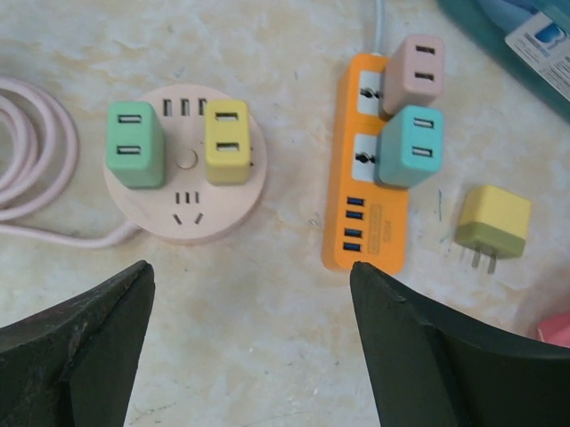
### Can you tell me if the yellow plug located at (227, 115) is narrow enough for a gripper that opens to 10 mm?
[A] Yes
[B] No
[B]

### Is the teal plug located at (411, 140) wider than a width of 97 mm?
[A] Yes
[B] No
[B]

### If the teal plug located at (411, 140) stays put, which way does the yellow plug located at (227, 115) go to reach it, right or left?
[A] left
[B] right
[B]

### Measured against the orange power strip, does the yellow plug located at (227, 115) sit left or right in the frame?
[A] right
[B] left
[B]

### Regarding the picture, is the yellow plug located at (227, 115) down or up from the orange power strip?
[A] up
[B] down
[A]

